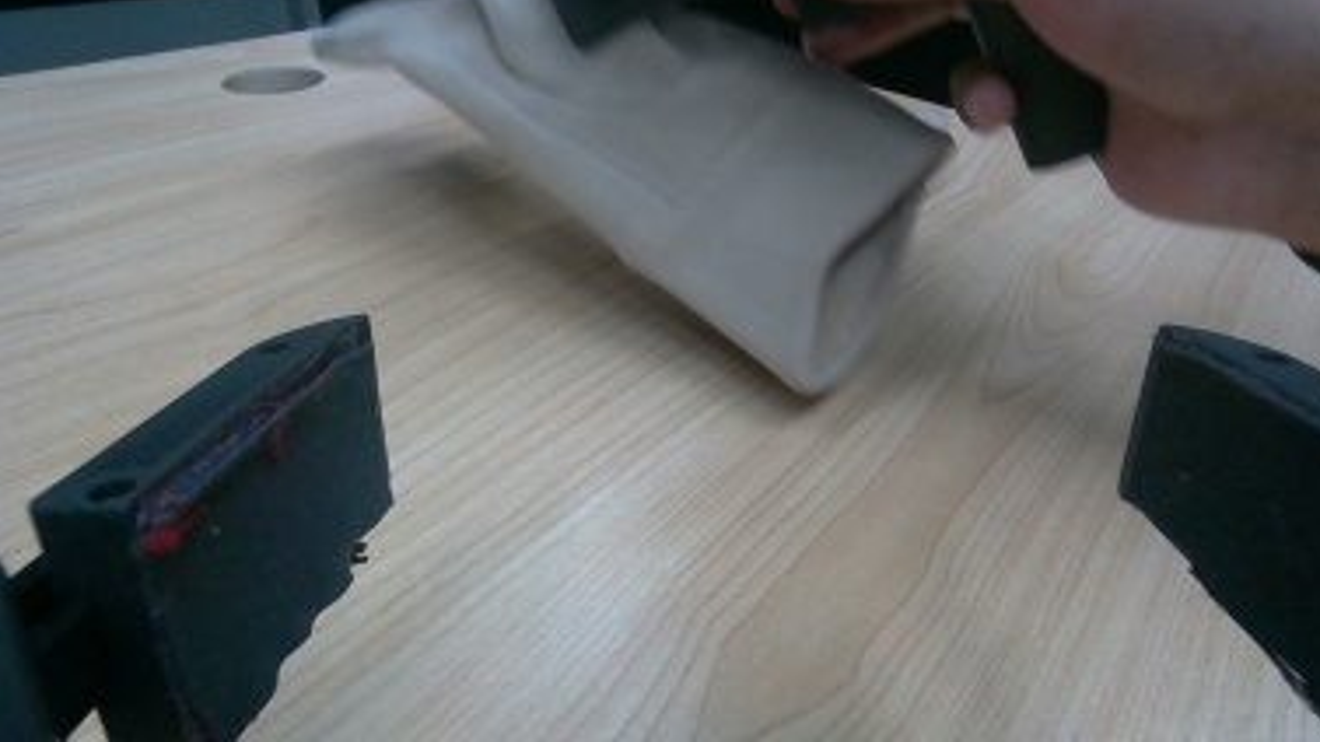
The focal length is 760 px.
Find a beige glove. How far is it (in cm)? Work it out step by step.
Pixel: (737, 166)
Edges: (576, 213), (711, 21)
Apparent span = √((711 - 576)² + (213 - 21)²) = 235 px
Actual span ≈ 6.6 cm
Distance from the camera = focal length · actual span / apparent span = 760 · 6.6 / 235 = 21.3 cm
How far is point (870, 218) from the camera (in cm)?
19.4
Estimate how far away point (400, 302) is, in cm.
23.4
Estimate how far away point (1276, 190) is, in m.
0.155
